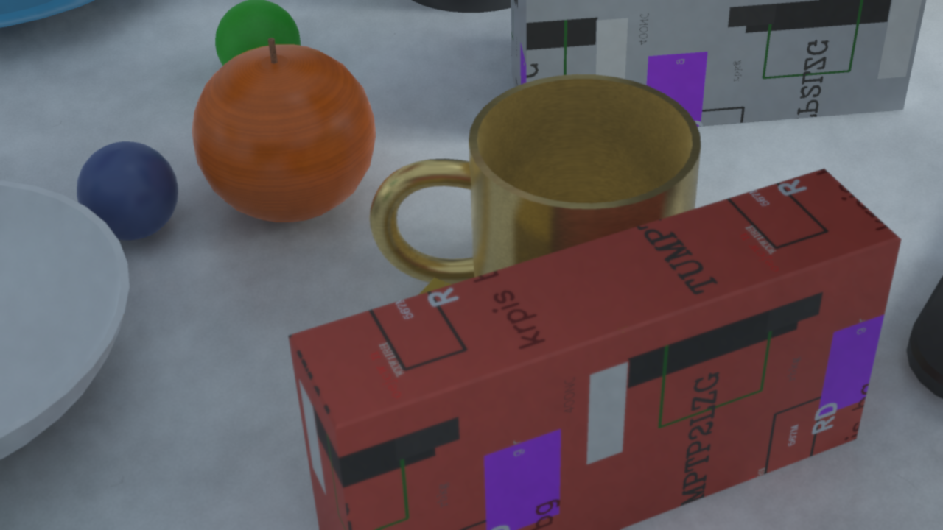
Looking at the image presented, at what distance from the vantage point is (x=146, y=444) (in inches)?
18.79

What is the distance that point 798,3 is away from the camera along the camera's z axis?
57.5 centimetres

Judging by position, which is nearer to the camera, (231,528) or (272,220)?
(231,528)

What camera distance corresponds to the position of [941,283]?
0.514 meters

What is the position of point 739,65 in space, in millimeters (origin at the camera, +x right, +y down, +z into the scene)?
(115, -86, 592)

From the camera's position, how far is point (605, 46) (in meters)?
0.579

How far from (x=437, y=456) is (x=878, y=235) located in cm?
14.8

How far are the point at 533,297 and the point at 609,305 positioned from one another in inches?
0.87

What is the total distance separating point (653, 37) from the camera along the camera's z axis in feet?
1.899

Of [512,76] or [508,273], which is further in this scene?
[512,76]

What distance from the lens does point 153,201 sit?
0.542 m

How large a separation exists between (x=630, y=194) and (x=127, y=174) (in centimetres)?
19.5

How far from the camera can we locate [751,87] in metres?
0.600

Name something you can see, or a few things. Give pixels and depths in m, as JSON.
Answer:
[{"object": "ball", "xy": [129, 188], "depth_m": 0.536}]

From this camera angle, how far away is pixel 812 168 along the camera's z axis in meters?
0.586

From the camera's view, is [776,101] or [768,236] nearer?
[768,236]

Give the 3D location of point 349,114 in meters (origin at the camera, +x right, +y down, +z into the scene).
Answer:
(-0.047, -0.059, 0.536)

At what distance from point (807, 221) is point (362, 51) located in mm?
307
